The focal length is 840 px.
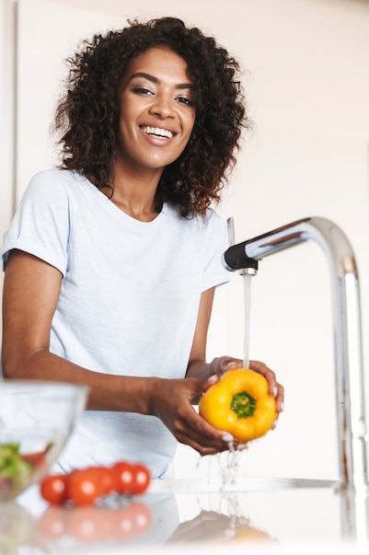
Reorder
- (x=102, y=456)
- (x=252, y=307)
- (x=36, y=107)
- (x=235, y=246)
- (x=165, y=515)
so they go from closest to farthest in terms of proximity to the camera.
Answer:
(x=165, y=515) → (x=235, y=246) → (x=102, y=456) → (x=36, y=107) → (x=252, y=307)

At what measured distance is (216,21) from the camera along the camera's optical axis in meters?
3.54

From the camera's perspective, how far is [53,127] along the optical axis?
6.85 ft

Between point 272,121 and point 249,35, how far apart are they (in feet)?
1.29

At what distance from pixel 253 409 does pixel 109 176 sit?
0.70 metres

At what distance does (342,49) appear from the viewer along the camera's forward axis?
3900mm

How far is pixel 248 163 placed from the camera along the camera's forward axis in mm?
3524

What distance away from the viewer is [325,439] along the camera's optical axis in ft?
11.4

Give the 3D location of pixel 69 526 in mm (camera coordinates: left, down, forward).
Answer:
(104, 226, 758)

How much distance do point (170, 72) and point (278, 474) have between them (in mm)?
2002

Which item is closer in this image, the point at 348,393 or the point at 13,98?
the point at 348,393

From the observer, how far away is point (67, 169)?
5.76ft

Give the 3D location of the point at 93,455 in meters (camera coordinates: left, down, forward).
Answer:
(0.17, 0.33, 1.54)

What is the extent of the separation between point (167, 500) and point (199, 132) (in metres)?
1.12

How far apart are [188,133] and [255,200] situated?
5.76ft

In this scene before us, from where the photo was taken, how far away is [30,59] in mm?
2958

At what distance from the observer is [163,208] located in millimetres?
1818

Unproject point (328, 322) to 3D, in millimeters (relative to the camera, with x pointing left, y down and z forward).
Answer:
(-624, 195, 3625)

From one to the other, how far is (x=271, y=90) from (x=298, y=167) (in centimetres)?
36

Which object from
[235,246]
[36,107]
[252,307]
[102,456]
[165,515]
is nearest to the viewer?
[165,515]

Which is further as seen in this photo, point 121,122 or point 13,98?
point 13,98

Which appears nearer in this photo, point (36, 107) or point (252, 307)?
point (36, 107)

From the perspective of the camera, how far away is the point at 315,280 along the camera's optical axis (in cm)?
360
